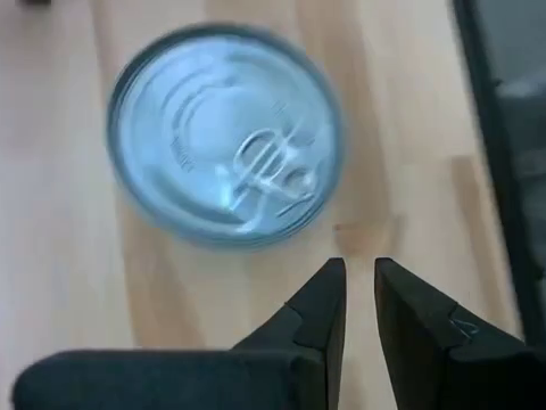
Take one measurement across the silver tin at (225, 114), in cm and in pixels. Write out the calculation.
Physical size ≈ 7.9 cm
Edge pixels: (225, 25), (225, 245)
Size in pixels = 245 - 25 = 220 px
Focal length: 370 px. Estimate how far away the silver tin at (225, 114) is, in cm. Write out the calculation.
Distance = focal length * physical size / size in pixels = 370 * 7.9 / 220 = 13.3 cm
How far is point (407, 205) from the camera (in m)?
0.188
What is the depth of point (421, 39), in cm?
20.4
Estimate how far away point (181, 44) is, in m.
0.128
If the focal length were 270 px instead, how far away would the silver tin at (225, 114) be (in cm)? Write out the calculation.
Distance = focal length * physical size / size in pixels = 270 * 7.9 / 220 = 9.7 cm
